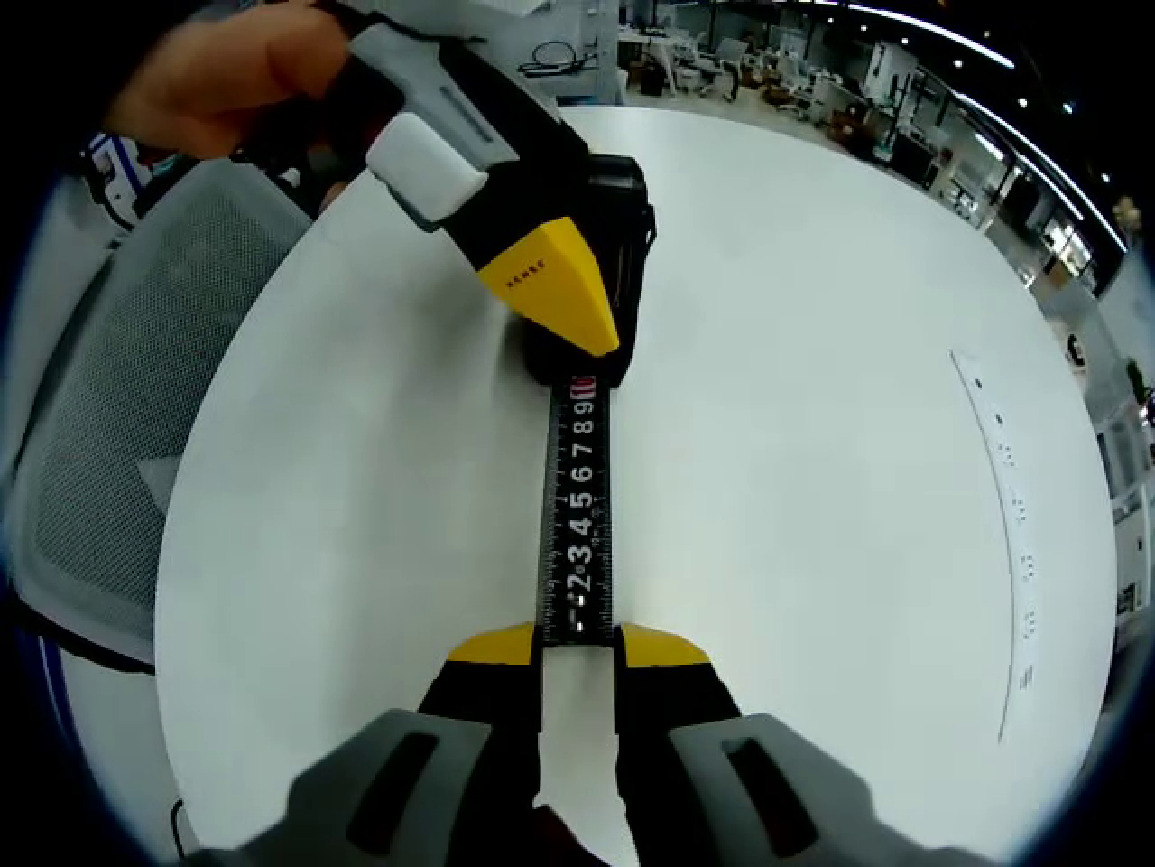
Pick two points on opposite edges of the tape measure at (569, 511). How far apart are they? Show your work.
Physical size ≈ 2.2 cm
Endpoints: (544, 511), (609, 511)
Size in pixels = 609 − 544 = 65 px
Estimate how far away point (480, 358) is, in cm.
17.7
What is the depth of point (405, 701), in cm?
11.1
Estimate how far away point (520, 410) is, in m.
0.16
